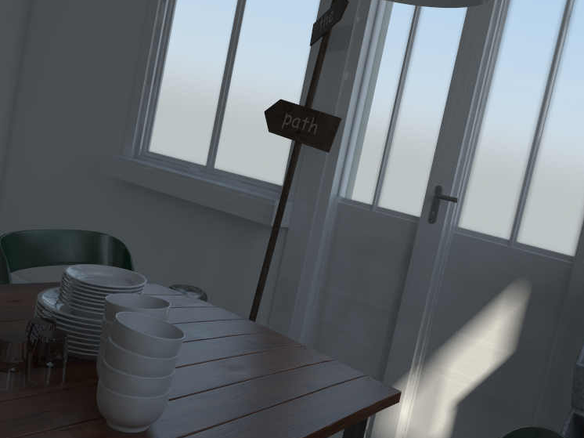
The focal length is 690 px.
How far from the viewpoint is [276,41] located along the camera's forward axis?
3.88 metres

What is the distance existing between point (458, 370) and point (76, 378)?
2.01 metres

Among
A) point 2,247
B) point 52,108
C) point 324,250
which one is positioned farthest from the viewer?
point 52,108

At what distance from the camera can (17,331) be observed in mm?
1784

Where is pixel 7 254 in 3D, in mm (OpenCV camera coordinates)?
(-1051, 130, 2589)

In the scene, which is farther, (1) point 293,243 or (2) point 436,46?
(1) point 293,243

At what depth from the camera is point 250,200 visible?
12.0 ft

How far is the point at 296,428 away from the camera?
153 centimetres

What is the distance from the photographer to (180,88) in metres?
4.35

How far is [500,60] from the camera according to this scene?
10.1 feet

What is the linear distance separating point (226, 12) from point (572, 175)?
2265 millimetres

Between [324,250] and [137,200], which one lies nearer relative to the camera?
[324,250]

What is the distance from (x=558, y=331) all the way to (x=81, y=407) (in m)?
2.04

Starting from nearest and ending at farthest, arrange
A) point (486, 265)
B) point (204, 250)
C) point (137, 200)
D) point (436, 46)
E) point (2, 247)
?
point (2, 247) → point (486, 265) → point (436, 46) → point (204, 250) → point (137, 200)

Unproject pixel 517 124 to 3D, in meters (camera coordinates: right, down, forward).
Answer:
(0.98, -0.41, 3.01)

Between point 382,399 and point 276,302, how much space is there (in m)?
1.91

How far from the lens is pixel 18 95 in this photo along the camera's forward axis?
5.39 metres

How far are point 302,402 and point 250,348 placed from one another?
380 mm

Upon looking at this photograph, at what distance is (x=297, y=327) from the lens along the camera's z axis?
3636 mm

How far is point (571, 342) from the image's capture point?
2.76 meters

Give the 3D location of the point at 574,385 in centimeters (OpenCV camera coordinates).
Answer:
(86, 51, 211)

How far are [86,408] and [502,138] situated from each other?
2242 millimetres

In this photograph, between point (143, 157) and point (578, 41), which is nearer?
point (578, 41)
